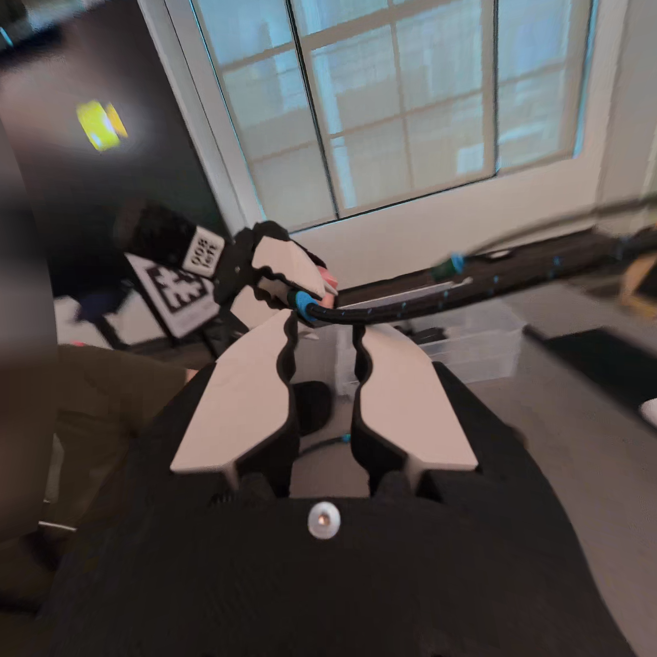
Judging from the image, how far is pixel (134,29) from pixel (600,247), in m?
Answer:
1.66
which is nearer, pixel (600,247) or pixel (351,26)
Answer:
pixel (600,247)
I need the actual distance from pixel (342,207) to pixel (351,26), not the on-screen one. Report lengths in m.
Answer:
1.31
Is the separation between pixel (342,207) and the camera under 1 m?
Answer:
no
